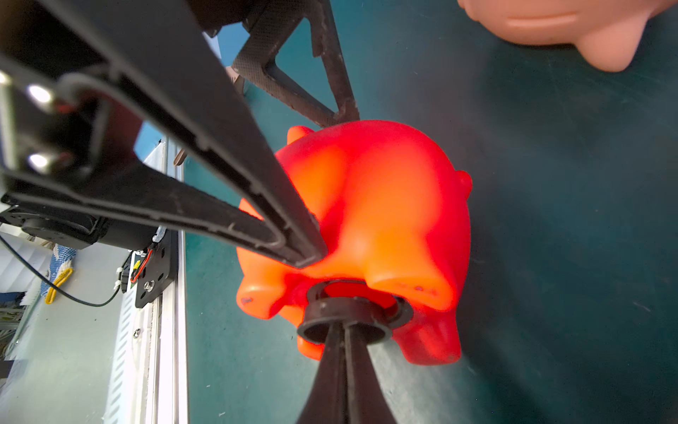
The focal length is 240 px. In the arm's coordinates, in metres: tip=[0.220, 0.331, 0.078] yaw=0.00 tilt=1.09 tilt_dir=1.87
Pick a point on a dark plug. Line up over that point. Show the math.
Dark plug: pixel (349, 322)
Going straight down, the gripper lands at: (393, 344)
Gap right in the image ~ 0.008 m (measured parallel to the ground, though from here the point appears left of the landing spot)
Gap up in the image ~ 0.004 m
Image right, in the arm's axes = (cos(yaw), sin(yaw)) = (cos(0.00), sin(0.00)) = (1.000, 0.000)
Image up, in the arm's axes = (-sin(yaw), cos(yaw)) = (0.000, 1.000)
Move = gap right * image right + gap up * image up = 0.008 * (1.000, 0.000) + 0.004 * (0.000, 1.000) = (0.008, 0.004) m
Target = tip + move = (0.220, 0.331) + (0.008, 0.004) = (0.228, 0.335) m
Length of the move = sqrt(0.008**2 + 0.004**2) = 0.009 m
Already lined up (within 0.02 m)? 0.009 < 0.02, so yes
